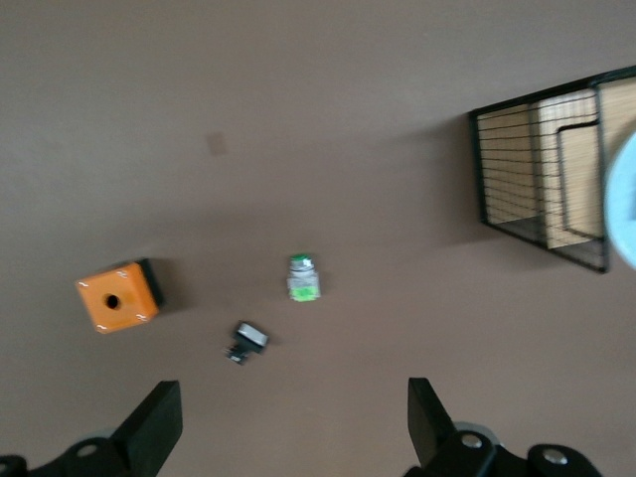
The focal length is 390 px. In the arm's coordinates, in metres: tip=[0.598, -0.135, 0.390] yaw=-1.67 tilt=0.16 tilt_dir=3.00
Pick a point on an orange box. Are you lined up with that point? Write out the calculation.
Orange box: pixel (122, 297)
Going straight down, the gripper lands at: (315, 219)
Gap right in the picture ≈ -0.256 m
Gap up in the picture ≈ -0.089 m
Picture right, in the arm's axes = (cos(yaw), sin(yaw)) = (cos(-1.67), sin(-1.67)) = (-0.099, -0.995)
Picture up, in the arm's axes = (-sin(yaw), cos(yaw)) = (0.995, -0.099)
Move = gap right * picture right + gap up * picture up = -0.256 * (-0.099, -0.995) + (-0.089) * (0.995, -0.099) = (-0.063, 0.264) m
Target = tip + move = (0.598, -0.135) + (-0.063, 0.264) = (0.535, 0.129) m
Distance to move = sqrt((-0.063)^2 + 0.264^2) = 0.271 m
Lined up (within 0.02 m)? 0.271 >= 0.02, so no
